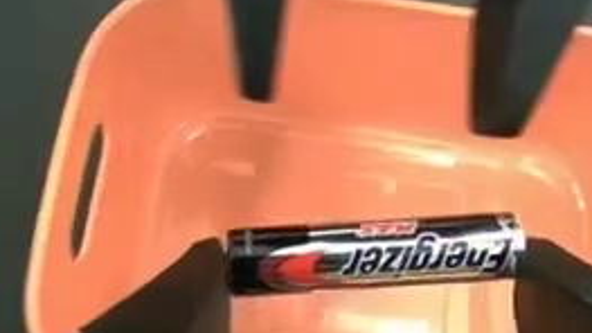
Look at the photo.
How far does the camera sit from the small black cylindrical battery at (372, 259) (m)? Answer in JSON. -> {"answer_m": 0.106}
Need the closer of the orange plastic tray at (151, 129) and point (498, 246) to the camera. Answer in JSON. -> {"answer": "point (498, 246)"}
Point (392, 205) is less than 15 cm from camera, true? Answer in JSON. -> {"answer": false}
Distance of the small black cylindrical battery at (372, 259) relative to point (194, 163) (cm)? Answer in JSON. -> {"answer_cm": 11.9}
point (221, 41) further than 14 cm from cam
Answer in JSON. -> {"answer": true}
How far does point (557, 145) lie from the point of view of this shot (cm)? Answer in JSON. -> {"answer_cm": 22.2}
